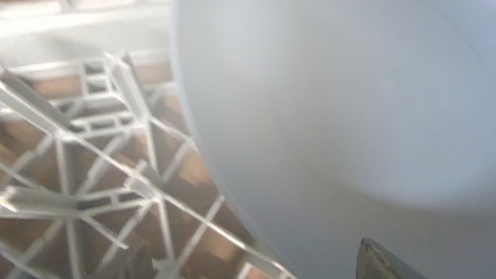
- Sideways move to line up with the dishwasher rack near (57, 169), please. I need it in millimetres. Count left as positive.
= 122
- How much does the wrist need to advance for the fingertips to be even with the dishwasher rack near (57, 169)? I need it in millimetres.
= 113
